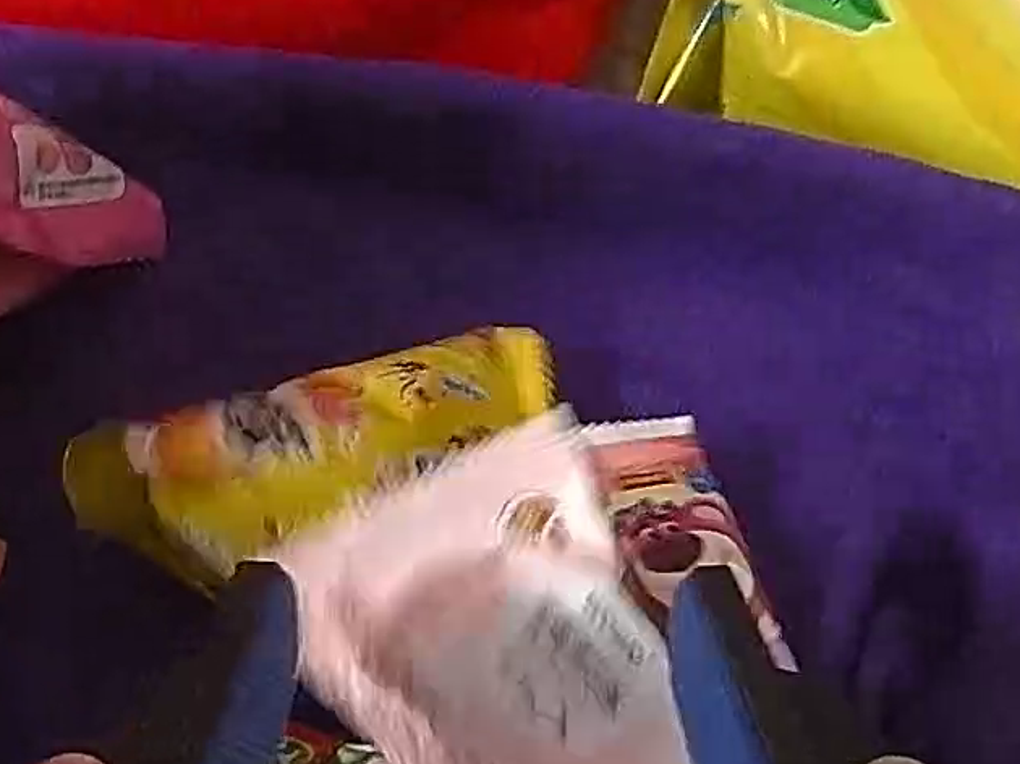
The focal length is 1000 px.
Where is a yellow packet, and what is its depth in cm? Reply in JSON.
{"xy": [199, 488], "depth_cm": 15.4}
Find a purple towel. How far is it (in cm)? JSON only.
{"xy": [928, 377], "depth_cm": 18.8}
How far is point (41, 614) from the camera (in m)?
0.185
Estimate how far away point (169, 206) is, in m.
0.233
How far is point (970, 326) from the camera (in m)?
0.185
